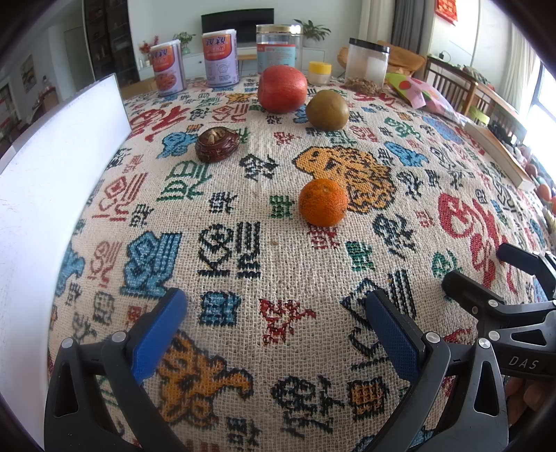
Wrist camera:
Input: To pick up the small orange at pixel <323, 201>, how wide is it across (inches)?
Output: About 1.2 in
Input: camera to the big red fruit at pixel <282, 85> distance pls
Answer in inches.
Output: About 8.1 in
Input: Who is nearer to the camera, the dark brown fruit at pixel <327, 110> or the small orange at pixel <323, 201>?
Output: The small orange
